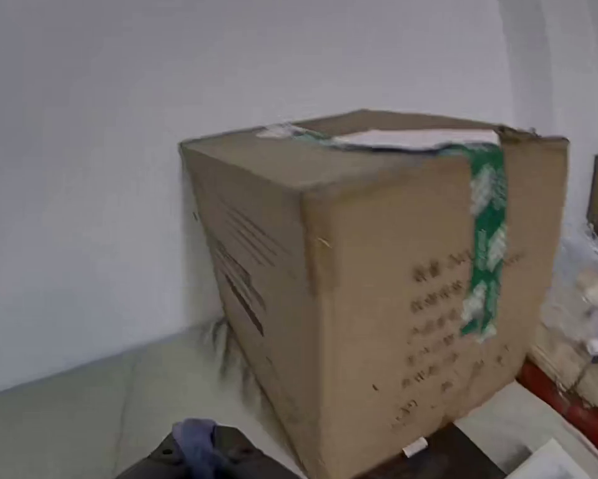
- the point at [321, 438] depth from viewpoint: 0.445 meters
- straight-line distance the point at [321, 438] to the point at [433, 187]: 0.351 meters
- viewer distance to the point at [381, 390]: 0.447 meters
